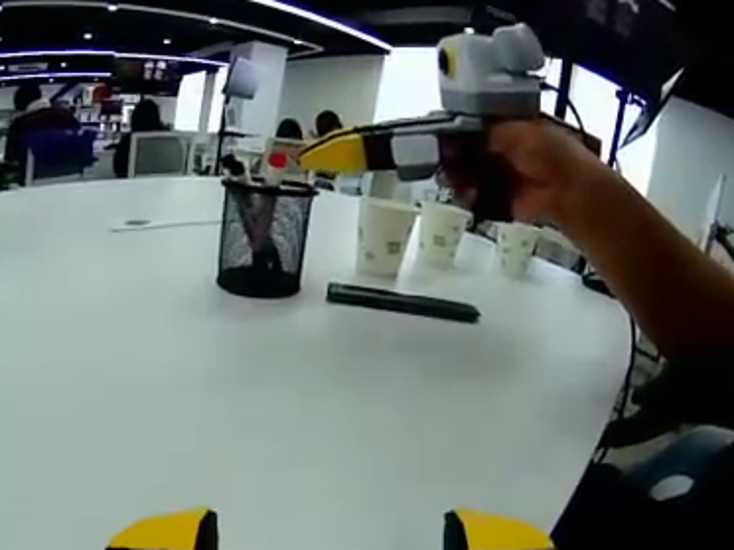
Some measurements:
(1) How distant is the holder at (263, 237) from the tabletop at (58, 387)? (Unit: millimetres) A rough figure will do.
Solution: 207mm
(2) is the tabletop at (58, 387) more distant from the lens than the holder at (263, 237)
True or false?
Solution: False
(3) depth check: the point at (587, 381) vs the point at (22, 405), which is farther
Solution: The point at (587, 381)
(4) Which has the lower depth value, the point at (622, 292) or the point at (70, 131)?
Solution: The point at (622, 292)
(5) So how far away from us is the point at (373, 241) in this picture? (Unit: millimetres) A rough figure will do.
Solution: 469mm
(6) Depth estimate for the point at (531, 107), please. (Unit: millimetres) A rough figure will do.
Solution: 280mm
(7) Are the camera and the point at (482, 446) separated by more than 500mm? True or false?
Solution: False
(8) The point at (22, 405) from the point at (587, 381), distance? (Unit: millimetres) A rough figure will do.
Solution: 424mm
